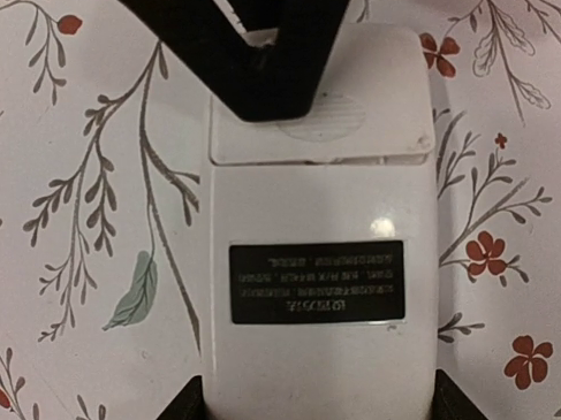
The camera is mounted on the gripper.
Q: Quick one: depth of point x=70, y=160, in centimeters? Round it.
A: 11 centimeters
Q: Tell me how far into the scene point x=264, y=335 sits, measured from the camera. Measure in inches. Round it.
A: 3 inches
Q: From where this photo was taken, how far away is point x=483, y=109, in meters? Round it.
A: 0.10 meters
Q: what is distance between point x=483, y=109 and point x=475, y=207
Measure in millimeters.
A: 28 millimeters
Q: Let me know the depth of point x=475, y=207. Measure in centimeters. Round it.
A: 10 centimeters
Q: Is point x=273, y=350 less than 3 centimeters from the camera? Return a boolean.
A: false
